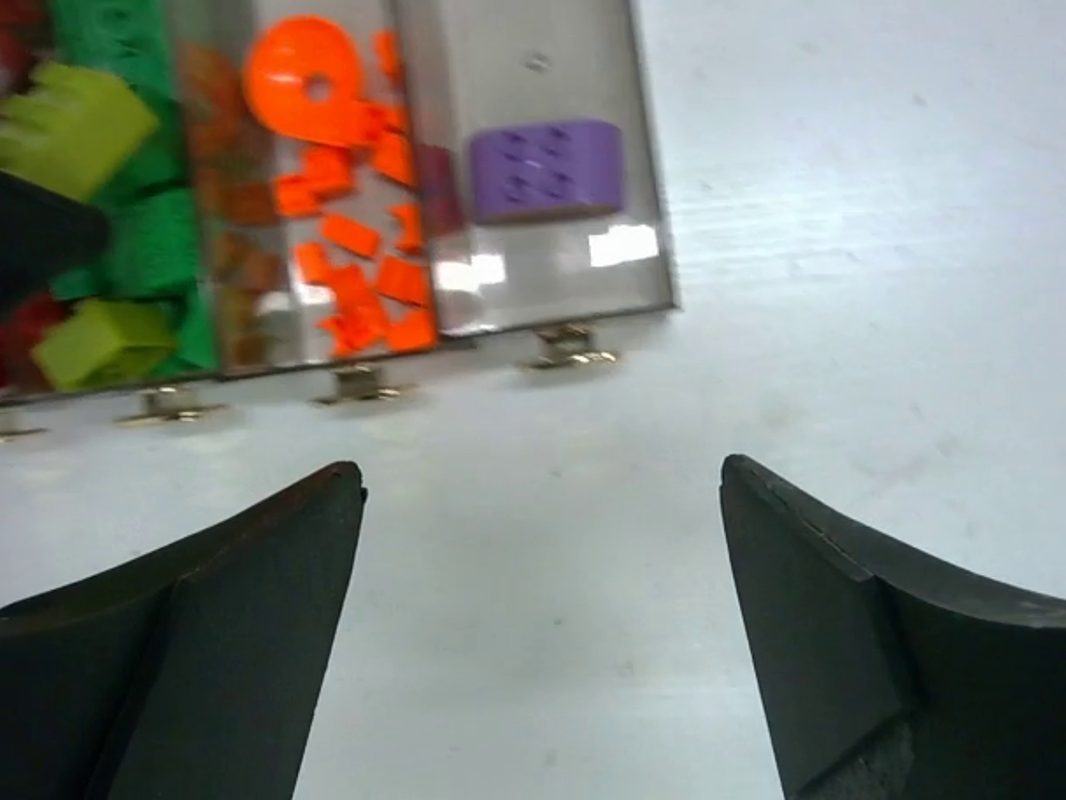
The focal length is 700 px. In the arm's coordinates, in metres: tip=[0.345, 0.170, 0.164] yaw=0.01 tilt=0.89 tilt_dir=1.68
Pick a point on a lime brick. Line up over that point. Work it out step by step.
Lime brick: pixel (72, 132)
Where the gripper would land: (595, 435)
Gap right in the picture ≈ -0.160 m
Gap up in the picture ≈ 0.103 m
Picture right, in the arm's axes = (cos(yaw), sin(yaw)) = (cos(0.01), sin(0.01)) = (1.000, 0.010)
Picture up, in the arm's axes = (-sin(yaw), cos(yaw)) = (-0.010, 1.000)
Move = gap right * picture right + gap up * picture up = -0.160 * (1.000, 0.010) + 0.103 * (-0.010, 1.000) = (-0.161, 0.101) m
Target = tip + move = (0.345, 0.170) + (-0.161, 0.101) = (0.184, 0.271) m
Length of the move = sqrt((-0.161)^2 + 0.101^2) = 0.190 m
Already lined up (within 0.02 m)? 0.190 >= 0.02, so no
